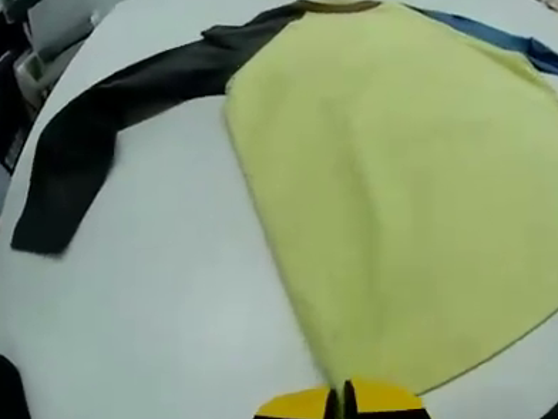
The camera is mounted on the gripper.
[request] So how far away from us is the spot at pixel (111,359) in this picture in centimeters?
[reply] 13.0 cm
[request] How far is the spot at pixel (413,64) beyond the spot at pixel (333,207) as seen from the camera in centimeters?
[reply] 8.1 cm
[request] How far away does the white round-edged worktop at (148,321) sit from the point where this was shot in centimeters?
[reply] 14.0 cm
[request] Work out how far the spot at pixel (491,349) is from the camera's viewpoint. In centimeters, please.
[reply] 10.7 cm
